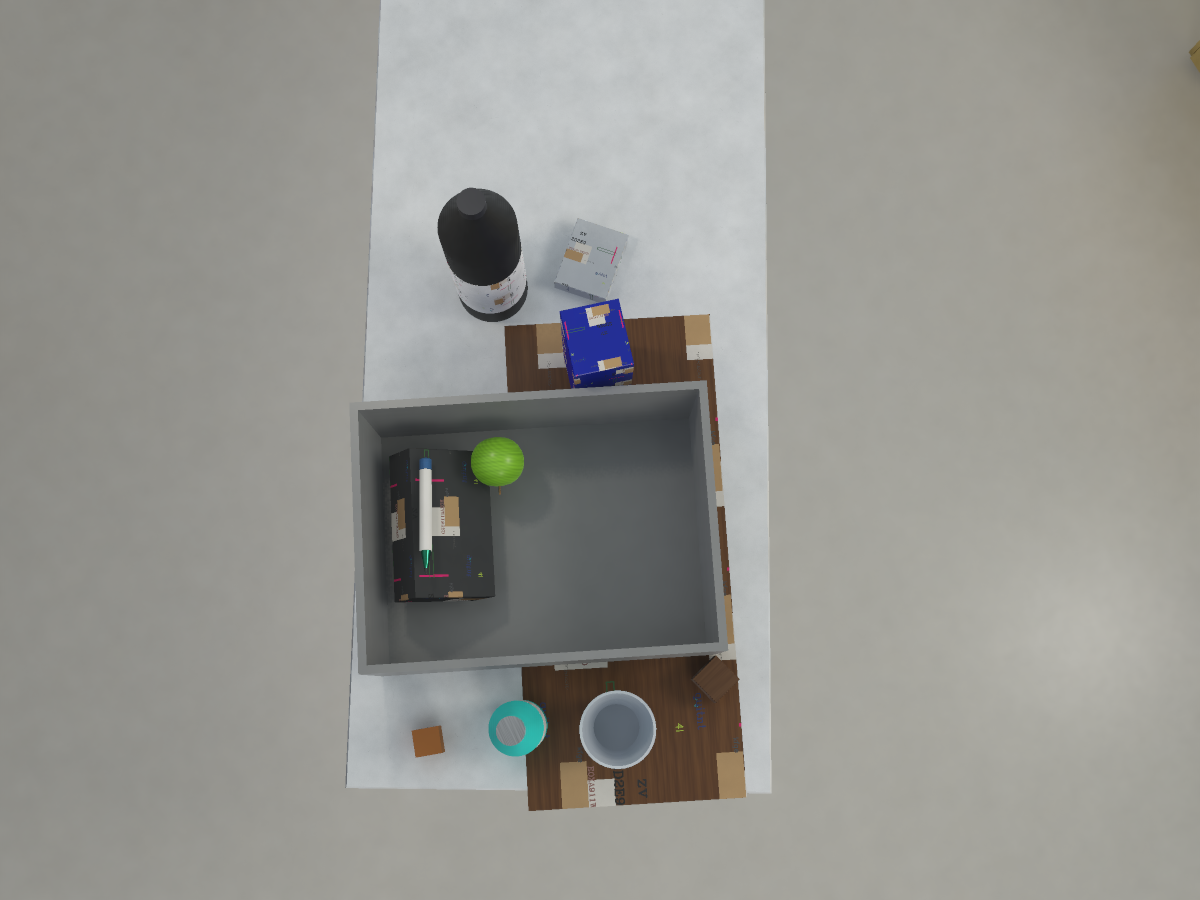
Estimate the true distance between the bottle @ (484, 253) and the box @ (451, 529). Give it in metres.
0.33
Which one's nearer, the point at (285, 860) or the point at (486, 604)?
point at (486, 604)
Camera-to-box @ (451, 529) range (metres)?
1.59
Looking at this photo, is the point at (325, 521) farther from the camera than the point at (653, 202)? Yes or no?
yes
Okay, the bottle @ (484, 253) versus the point at (1134, 47): which one's closer to the camera?
bottle @ (484, 253)
Let me know the depth of the point at (543, 879). Give it in metres.
2.40
